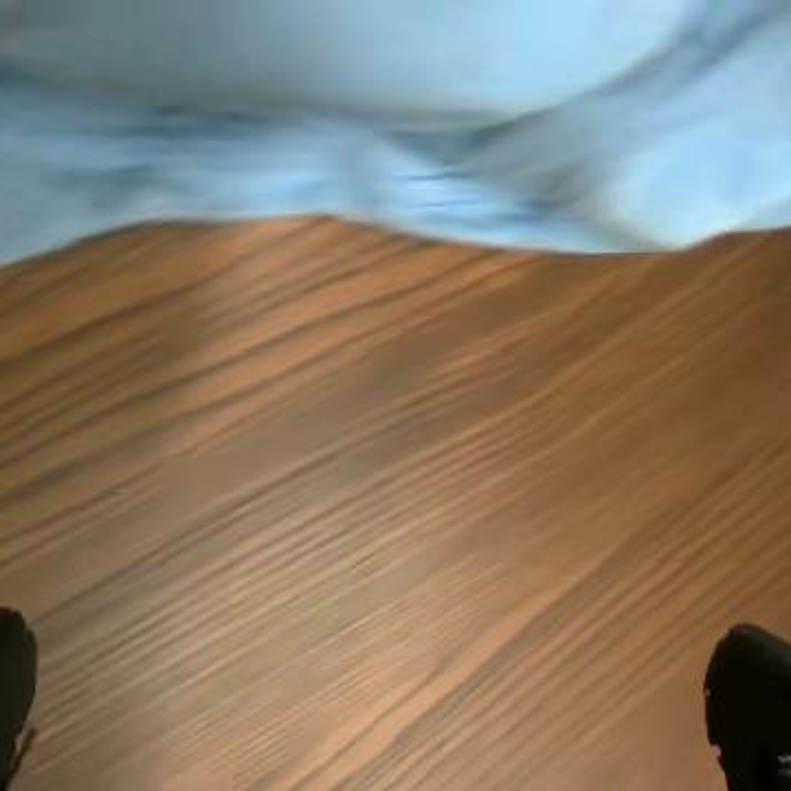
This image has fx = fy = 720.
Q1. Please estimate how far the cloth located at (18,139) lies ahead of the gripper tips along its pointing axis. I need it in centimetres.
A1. about 9.9cm

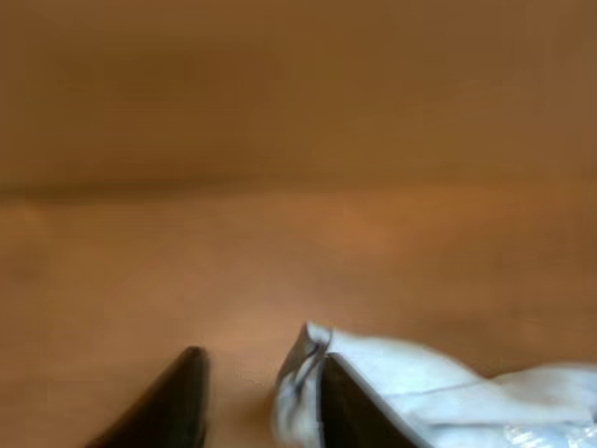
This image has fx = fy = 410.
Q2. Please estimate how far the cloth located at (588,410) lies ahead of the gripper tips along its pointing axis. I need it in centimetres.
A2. about 17.2cm

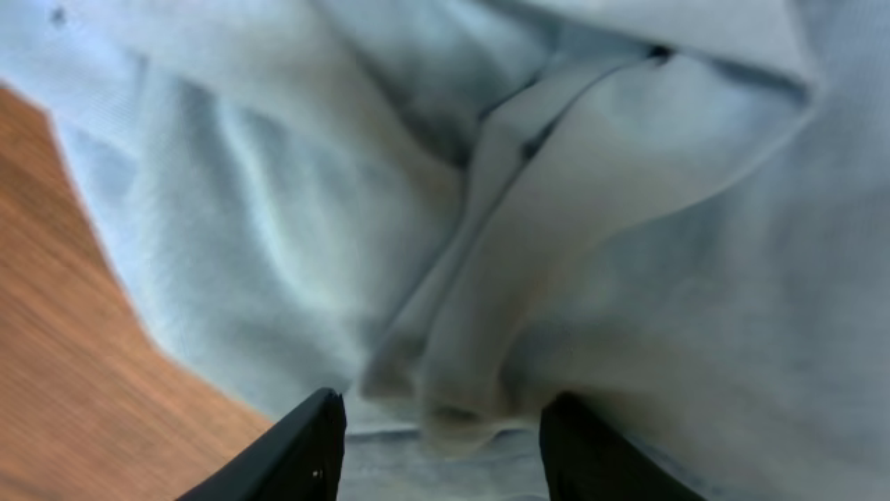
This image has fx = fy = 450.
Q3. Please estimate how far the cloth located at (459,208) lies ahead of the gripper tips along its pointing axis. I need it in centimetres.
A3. about 2.1cm

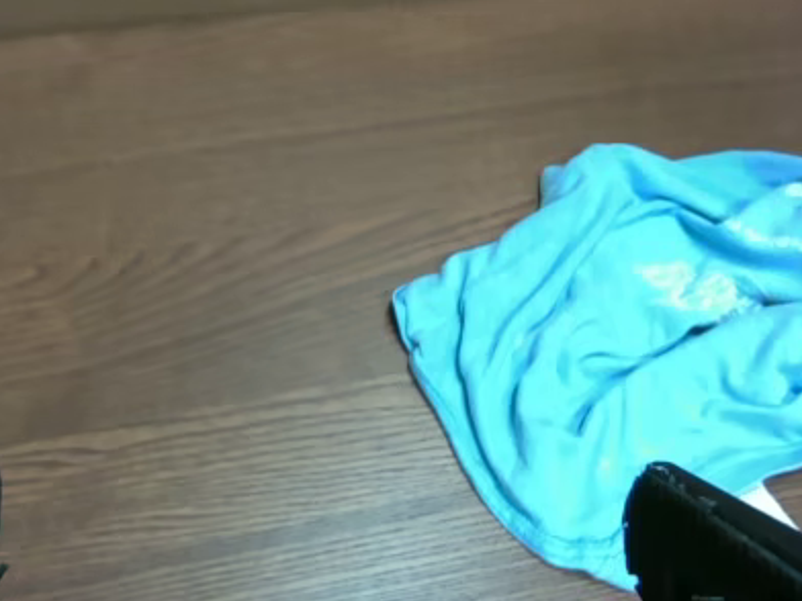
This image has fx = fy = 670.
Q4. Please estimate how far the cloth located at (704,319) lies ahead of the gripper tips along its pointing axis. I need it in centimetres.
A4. about 28.3cm

